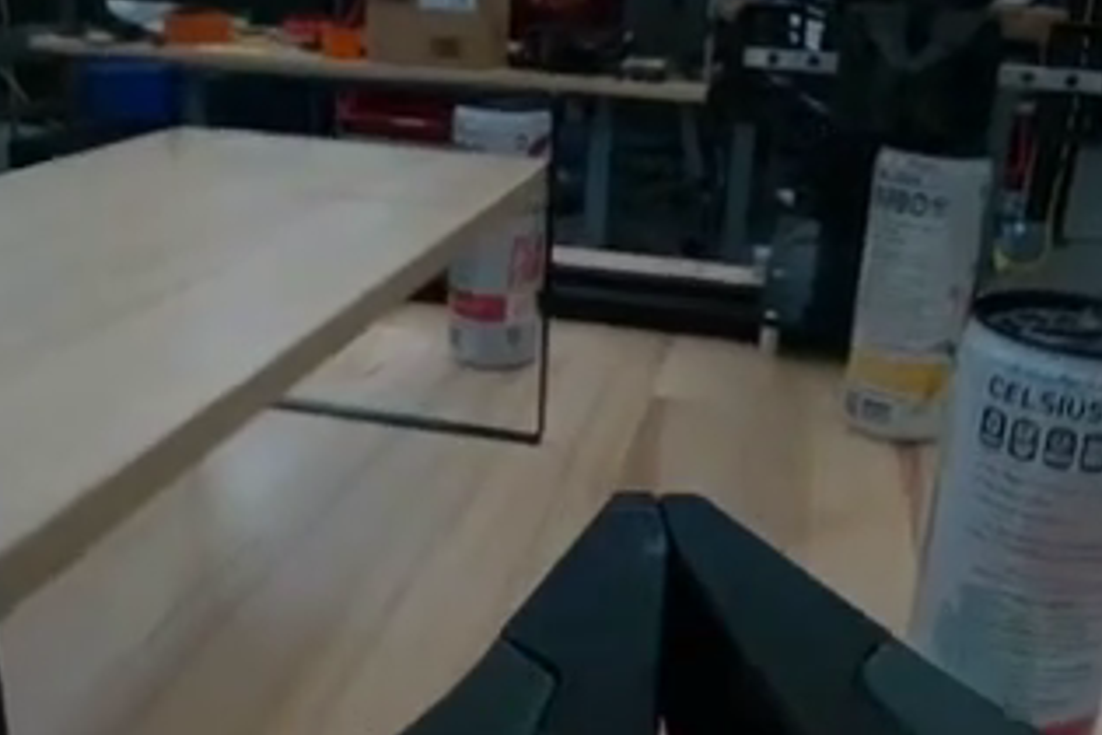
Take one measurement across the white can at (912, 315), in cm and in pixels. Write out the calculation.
Physical size ~ 15.2 cm
Endpoints: (895, 439), (935, 159)
Size in the image = sqrt((935 - 895)**2 + (439 - 159)**2) = 283 px
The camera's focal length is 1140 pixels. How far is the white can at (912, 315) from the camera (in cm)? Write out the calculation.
Distance = focal length * physical size / size in the image = 1140 * 15.2 / 283 = 61.2 cm
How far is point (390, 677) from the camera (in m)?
0.40
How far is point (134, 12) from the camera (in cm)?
332.2
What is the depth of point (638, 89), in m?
2.56
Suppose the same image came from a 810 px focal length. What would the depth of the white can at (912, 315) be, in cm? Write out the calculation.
Distance = focal length * physical size / size in the image = 810 * 15.2 / 283 = 43.5 cm
